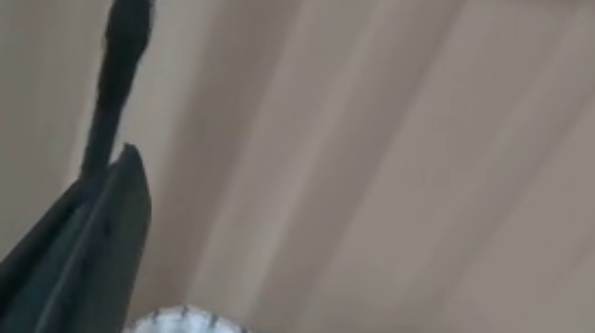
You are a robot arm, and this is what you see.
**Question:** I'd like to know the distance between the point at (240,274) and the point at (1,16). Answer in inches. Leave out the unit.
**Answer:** 17.4

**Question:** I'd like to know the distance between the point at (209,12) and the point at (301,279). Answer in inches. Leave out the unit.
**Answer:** 16.4

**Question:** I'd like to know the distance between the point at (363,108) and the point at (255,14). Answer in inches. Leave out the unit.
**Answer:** 6.4

